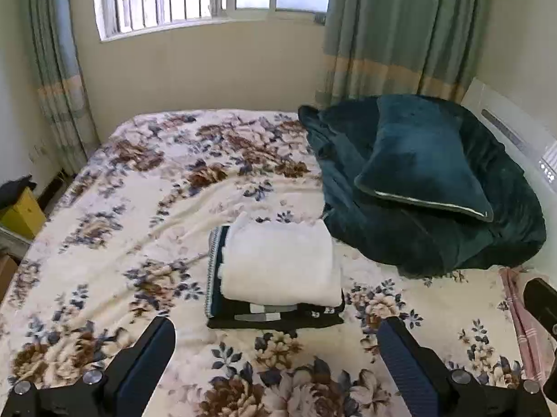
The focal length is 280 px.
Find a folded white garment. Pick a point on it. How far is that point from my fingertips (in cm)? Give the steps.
Where the fingertips would meet: at (275, 311), depth ≈ 13.1 cm
Folded white garment: at (282, 261), depth ≈ 57.7 cm
Forward = object depth − fingertip depth = 57.7 − 13.1 = 44.6 cm
Right of the fingertips ≈ 1.3 cm
Down from the fingertips ≈ 1.3 cm
Distance = √(forward² + right² + down²) = √(44.6² + 1.3² + 1.3²) = 44.6 cm
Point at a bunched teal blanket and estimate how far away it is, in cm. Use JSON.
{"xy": [477, 232], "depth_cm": 64.0}
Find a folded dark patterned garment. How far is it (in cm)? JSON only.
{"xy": [273, 316], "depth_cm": 56.3}
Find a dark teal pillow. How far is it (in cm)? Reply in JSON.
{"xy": [423, 159], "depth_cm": 66.7}
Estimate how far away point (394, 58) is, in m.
1.193
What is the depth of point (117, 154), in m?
1.037
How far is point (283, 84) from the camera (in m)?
1.424
